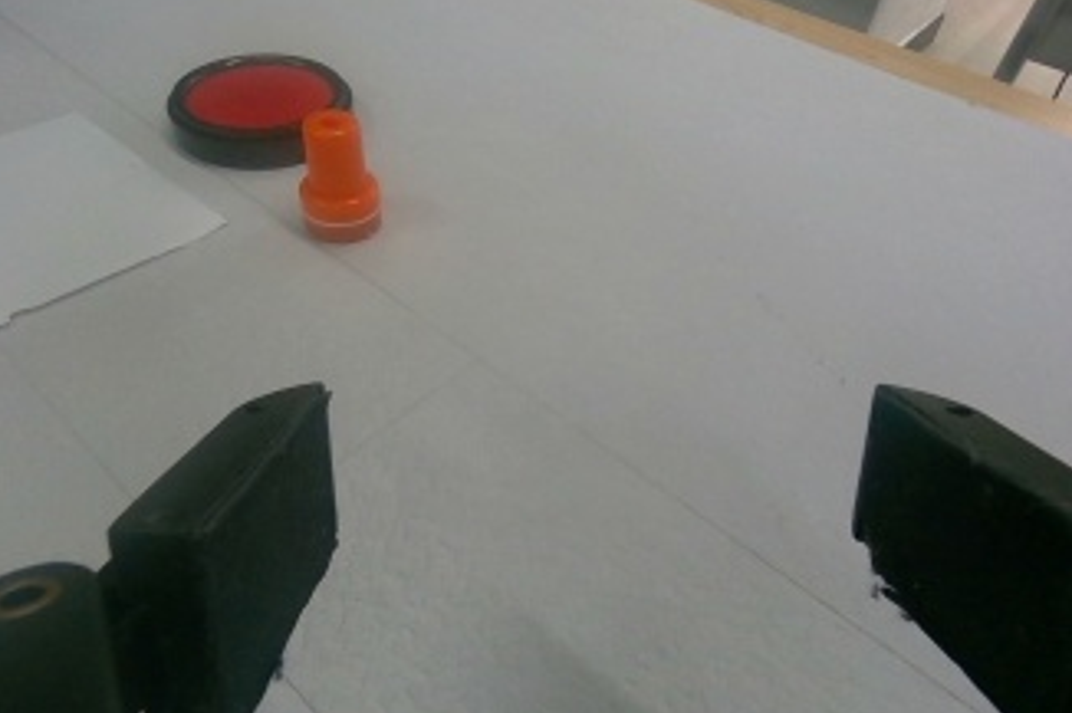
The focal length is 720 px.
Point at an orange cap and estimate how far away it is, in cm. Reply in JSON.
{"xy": [340, 208], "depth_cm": 23.0}
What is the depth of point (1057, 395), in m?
0.218
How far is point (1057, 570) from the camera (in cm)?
6.7
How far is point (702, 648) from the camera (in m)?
0.155
